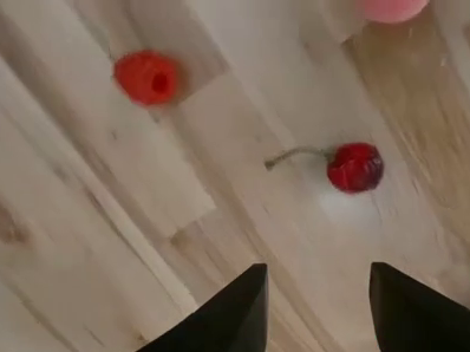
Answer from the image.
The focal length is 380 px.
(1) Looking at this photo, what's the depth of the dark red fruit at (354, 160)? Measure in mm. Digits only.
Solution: 163
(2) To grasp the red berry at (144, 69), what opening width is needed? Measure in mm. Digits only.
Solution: 24
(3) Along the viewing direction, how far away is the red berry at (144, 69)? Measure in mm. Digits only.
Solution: 154
